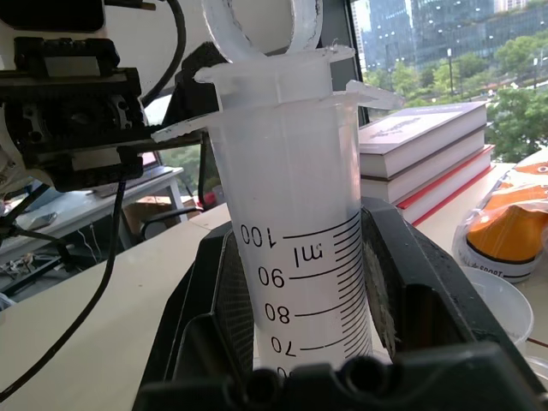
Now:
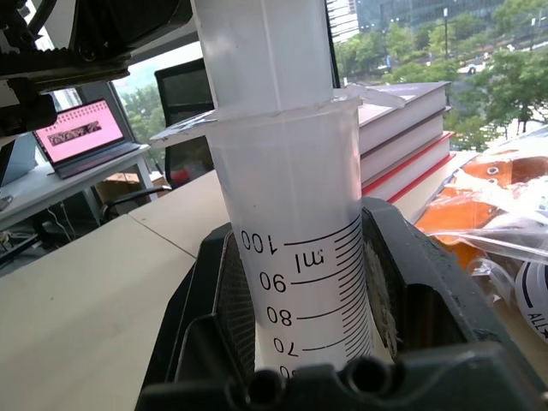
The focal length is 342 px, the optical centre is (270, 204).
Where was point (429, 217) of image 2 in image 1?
[498, 202]
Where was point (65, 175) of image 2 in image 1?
[104, 194]
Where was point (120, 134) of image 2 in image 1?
[154, 159]
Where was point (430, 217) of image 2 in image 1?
[499, 202]
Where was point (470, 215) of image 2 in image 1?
[535, 197]
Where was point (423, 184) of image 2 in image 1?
[470, 189]
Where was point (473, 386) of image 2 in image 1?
on the gripper
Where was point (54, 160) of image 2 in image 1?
hidden
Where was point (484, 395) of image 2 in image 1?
on the gripper
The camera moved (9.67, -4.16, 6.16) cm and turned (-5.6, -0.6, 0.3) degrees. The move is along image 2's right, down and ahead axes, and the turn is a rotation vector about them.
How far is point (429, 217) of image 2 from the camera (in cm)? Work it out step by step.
Same point in image 1: (498, 202)
Lens distortion: small
Corrected for the turn = (498, 202) rotated by (5.6, 0.6, -0.3) degrees = (504, 167)
Parallax in x = 504 − 429 = 75 px
Pixels from centre = 504 − 270 = 234 px
Depth = (focal length × move right − pixels from centre × move ahead) / parallax = (342 × 9.67 − 234 × 6.16) / 75 = (3307.14 − 1441.44) / 75 = 1865.7 / 75 = 24.9 cm
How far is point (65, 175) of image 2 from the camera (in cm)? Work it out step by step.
Same point in image 1: (104, 194)
Lens distortion: small
Corrected for the turn = (104, 194) rotated by (5.6, 0.6, -0.3) degrees = (107, 161)
Parallax in x = 107 − 65 = 42 px
Pixels from centre = 107 − 270 = -163 px
Depth = (focal length × move right − pixels from centre × move ahead) / parallax = (342 × 9.67 − (-163) × 6.16) / 42 = (3307.14 − (-1004.08)) / 42 = 4311.22 / 42 = 102.6 cm
